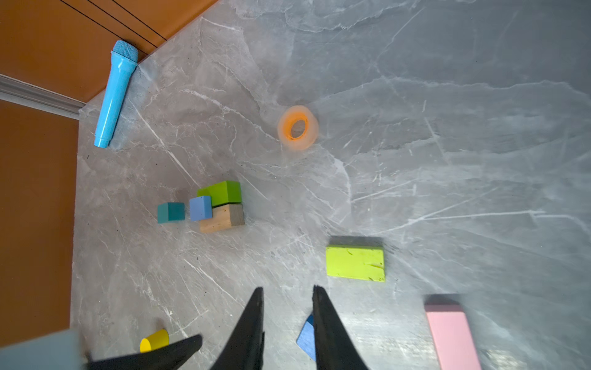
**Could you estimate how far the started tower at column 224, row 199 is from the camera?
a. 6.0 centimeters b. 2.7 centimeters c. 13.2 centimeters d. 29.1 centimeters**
d

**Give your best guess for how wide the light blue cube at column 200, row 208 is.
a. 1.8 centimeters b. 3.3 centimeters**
b

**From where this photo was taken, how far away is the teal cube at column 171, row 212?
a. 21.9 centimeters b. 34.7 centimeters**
b

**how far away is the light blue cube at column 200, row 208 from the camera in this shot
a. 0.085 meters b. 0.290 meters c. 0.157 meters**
b

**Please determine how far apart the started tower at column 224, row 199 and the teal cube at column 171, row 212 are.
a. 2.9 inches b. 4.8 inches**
b

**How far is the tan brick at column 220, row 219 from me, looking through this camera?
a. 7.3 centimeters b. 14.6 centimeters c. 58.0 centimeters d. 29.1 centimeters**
d

